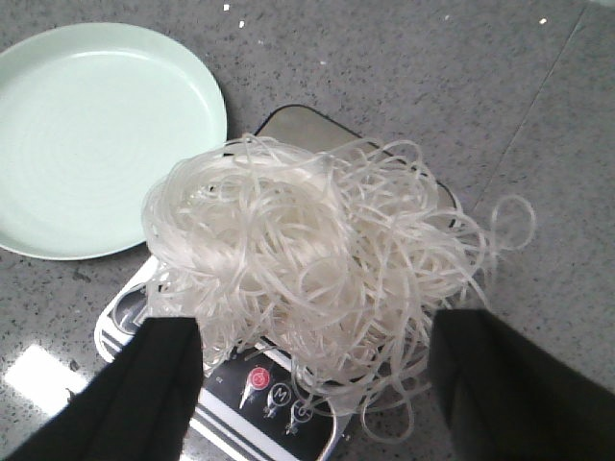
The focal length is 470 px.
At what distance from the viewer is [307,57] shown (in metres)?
0.380

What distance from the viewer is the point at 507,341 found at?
0.092 metres

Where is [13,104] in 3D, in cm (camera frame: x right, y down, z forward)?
(-20.8, -8.2, 34.2)

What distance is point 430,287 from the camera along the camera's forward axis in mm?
229

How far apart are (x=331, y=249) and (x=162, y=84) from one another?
0.721ft

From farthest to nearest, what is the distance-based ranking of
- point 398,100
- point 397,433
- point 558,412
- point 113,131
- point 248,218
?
point 398,100
point 113,131
point 397,433
point 248,218
point 558,412

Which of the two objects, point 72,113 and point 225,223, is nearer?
point 225,223

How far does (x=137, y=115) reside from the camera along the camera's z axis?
1.139 feet

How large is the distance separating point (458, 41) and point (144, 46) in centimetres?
25.3

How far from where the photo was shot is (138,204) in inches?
12.53

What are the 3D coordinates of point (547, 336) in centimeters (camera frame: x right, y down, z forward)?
(15.7, 7.6, 30.8)

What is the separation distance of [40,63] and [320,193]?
0.859ft

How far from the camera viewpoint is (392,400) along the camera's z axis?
0.943 feet

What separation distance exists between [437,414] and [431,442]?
16 millimetres

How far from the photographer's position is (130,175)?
0.327 m

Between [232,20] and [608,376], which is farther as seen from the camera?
[232,20]

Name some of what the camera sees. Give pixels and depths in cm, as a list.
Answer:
- vermicelli (307, 274): 21.1 cm

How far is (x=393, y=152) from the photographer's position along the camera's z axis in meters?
0.351
